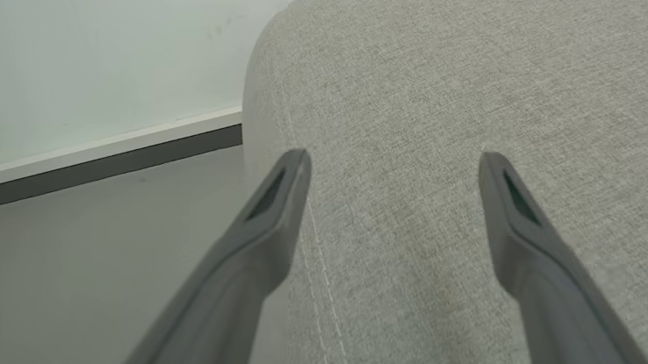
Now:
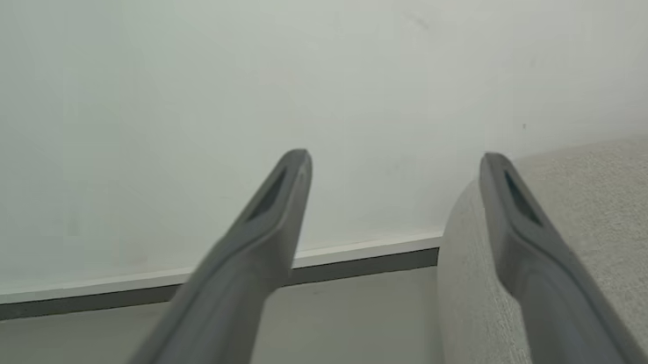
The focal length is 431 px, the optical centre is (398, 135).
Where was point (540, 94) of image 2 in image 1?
out of view
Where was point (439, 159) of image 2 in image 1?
[258, 9]
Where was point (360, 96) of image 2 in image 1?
out of view
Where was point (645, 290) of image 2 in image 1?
[447, 87]
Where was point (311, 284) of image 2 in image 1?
[126, 174]
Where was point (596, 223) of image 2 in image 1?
[401, 27]
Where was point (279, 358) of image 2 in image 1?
[89, 257]
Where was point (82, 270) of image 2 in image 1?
out of view
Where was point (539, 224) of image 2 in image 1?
on the gripper
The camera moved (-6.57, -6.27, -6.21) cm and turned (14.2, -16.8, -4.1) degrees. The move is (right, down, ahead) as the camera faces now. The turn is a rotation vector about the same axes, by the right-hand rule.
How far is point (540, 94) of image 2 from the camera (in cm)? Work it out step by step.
Same point in image 1: out of view, so can't triangulate
Depth ≈ 64.5 cm
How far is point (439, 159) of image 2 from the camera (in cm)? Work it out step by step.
Same point in image 1: (258, 9)
Lens distortion: small
With the camera's turn undone = (258, 9) rotated by (-14.2, 16.8, 4.1) degrees = (397, 118)
Disparity in x = 397 - 439 = -42 px
Pixels from centre = 397 - 398 = -1 px
Depth = (focal length × move right - pixels from centre × move ahead) / disparity = (431 × (-6.57) - (-1) × (-6.21)) / (-42) = (-2831.67 - 6.21) / (-42) = -2837.88 / (-42) = 67.6 cm
